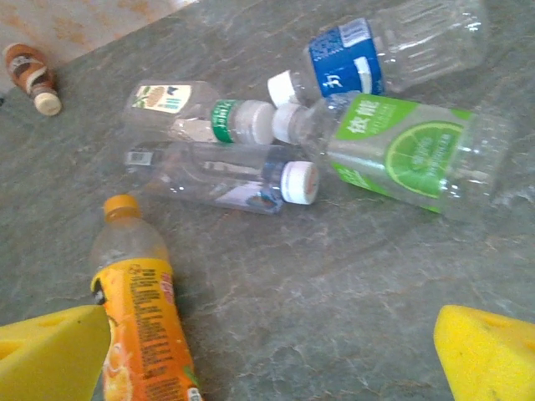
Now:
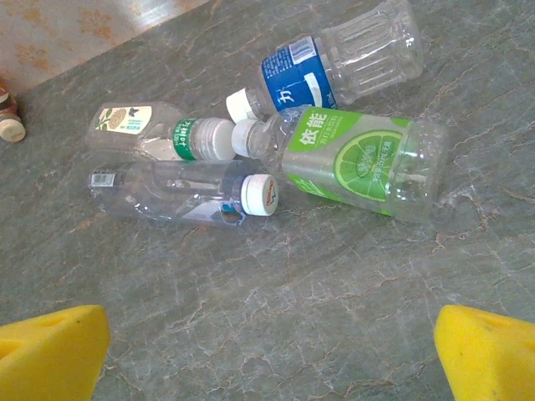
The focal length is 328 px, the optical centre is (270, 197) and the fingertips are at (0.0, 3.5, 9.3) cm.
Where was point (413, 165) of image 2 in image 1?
[473, 161]
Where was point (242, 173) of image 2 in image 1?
[283, 159]
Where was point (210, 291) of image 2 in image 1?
[242, 277]
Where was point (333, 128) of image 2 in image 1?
[386, 117]
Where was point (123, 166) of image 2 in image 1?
[160, 145]
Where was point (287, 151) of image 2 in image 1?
[333, 139]
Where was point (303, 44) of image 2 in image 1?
[356, 26]
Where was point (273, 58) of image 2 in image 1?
[322, 39]
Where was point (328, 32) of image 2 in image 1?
[385, 13]
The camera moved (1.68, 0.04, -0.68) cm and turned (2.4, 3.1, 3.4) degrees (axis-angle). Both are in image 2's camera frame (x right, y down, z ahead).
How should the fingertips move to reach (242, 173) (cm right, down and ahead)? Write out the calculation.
Same point in image 1: (283, 159)
Lens distortion: small
With the camera's turn undone = (283, 159) rotated by (-2.4, -3.1, -3.4) degrees = (263, 173)
Parallax in x = 263 - 242 = 21 px
Pixels from centre = 263 - 270 = -7 px
Depth = (focal length * move right - pixels from centre * move ahead) / parallax = (328 * 1.68 - (-7) * (-0.68)) / 21 = (551.04 - 4.76) / 21 = 546.28 / 21 = 26.0 cm
Right of the camera = (x - centre x) * depth / focal length = (242 - 270) * 26.0 / 328 = -2.2 cm
Down from the camera = (y - centre y) * depth / focal length = (173 - 197) * 26.0 / 328 = -1.9 cm
From the fingertips = (right, down, depth) - fingertips = (-2.2, -1.9, 26.0) - (0.0, 3.5, 9.3) = (-2.2, -5.4, 16.7) cm
Between the fingers? no
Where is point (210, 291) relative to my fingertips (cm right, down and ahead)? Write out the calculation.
Same point in image 1: (242, 277)
Lens distortion: small
With the camera's turn undone = (242, 277) rotated by (-2.4, -3.1, -3.4) degrees = (229, 294)
Parallax in x = 229 - 210 = 19 px
Pixels from centre = 229 - 270 = -41 px
Depth = (focal length * move right - pixels from centre * move ahead) / parallax = (328 * 1.68 - (-41) * (-0.68)) / 19 = (551.04 - 27.88) / 19 = 523.16 / 19 = 27.5 cm
Right of the camera = (x - centre x) * depth / focal length = (210 - 270) * 27.5 / 328 = -5.0 cm
Down from the camera = (y - centre y) * depth / focal length = (291 - 197) * 27.5 / 328 = 7.9 cm
From the fingertips = (right, down, depth) - fingertips = (-5.0, 7.9, 27.5) - (0.0, 3.5, 9.3) = (-5.0, 4.4, 18.2) cm
Between the fingers? no
